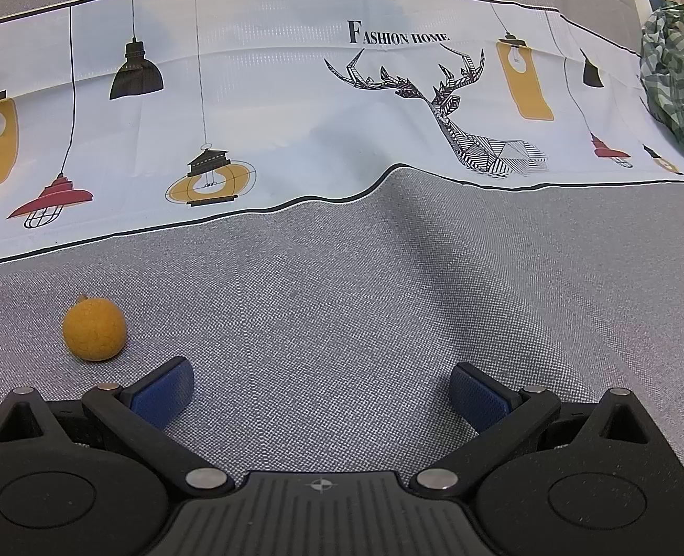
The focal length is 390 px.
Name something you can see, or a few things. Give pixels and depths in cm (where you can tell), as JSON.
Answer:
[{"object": "white printed band", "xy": [274, 95]}, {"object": "gray woven cloth", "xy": [379, 299], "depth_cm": 17.4}]

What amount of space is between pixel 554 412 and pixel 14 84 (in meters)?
0.467

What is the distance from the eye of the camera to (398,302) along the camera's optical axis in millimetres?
172

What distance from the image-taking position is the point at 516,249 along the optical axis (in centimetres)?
19.8

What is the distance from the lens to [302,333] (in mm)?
158

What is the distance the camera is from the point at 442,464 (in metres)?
0.063

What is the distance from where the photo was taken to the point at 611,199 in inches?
11.29

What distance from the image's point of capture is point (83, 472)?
0.162 ft

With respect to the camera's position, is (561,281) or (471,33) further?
(471,33)

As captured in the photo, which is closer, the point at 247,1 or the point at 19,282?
the point at 19,282

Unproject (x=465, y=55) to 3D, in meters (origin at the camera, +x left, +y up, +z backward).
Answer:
(-0.148, 0.260, -0.394)

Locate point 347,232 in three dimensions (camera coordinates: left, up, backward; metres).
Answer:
(-0.003, 0.025, -0.213)

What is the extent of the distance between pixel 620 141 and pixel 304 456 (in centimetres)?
56.6

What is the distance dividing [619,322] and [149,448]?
20.1 cm

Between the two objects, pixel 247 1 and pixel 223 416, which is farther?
pixel 247 1

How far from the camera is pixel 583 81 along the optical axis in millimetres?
438

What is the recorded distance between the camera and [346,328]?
0.161 metres

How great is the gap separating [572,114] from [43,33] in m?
0.621
